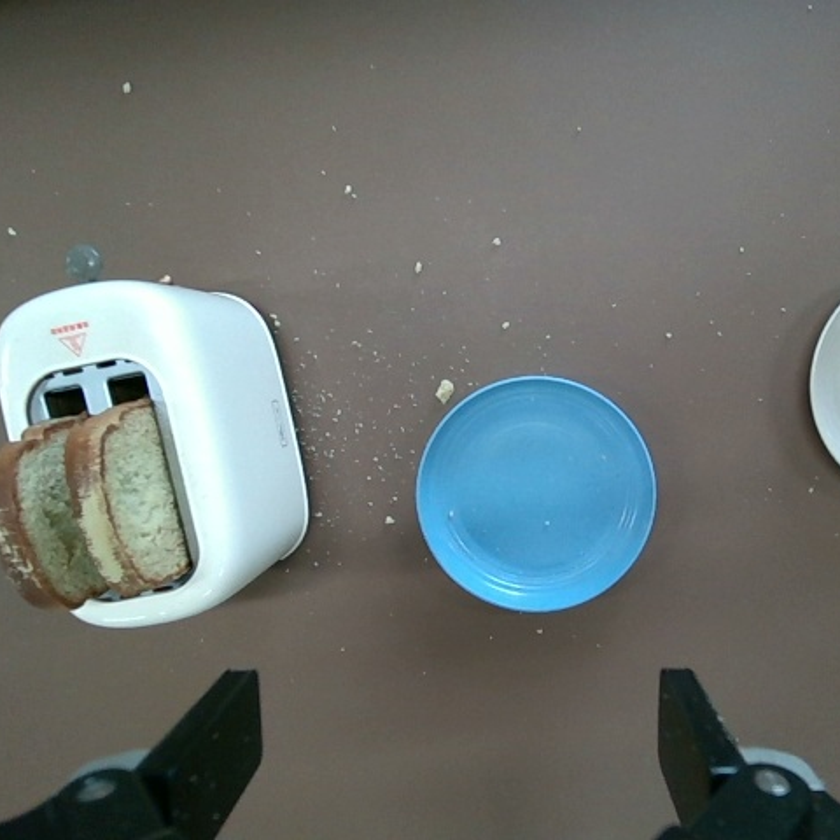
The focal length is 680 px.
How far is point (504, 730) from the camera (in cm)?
61.0
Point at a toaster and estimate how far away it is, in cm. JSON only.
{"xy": [100, 345], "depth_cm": 41.7}
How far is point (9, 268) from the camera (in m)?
0.57
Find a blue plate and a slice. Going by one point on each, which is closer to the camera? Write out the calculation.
Blue plate: at (536, 476), depth ≈ 58.0 cm
Slice: at (119, 480), depth ≈ 37.4 cm
Compare the depths: 37.4 < 58.0
Answer: slice
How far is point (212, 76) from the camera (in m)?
0.55
